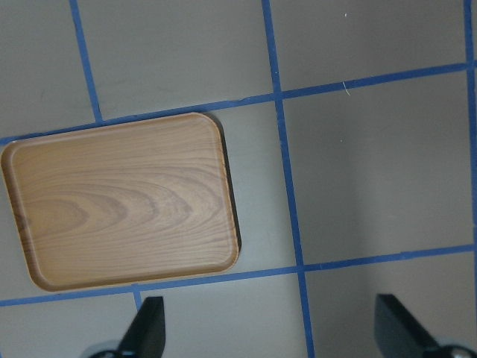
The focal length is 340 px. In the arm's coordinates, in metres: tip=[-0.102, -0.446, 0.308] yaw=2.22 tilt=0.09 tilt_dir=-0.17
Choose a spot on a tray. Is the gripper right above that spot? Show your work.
Tray: pixel (121, 203)
Going straight down, the gripper lands at: (264, 184)
Gap right in the picture ≈ -0.199 m
Gap up in the picture ≈ -0.026 m
Picture right, in the arm's axes = (cos(yaw), sin(yaw)) = (cos(2.22), sin(2.22)) = (-0.605, 0.797)
Picture up, in the arm's axes = (-sin(yaw), cos(yaw)) = (-0.797, -0.605)
Move = gap right × picture right + gap up × picture up = -0.199 × (-0.605, 0.797) + (-0.026) × (-0.797, -0.605) = (0.141, -0.143) m
New position = tip + move = (-0.102, -0.446) + (0.141, -0.143) = (0.039, -0.589) m
Length of the move = √(0.141² + (-0.143)²) = 0.201 m
Lined up (within 0.02 m)? 0.201 ≥ 0.02, so no
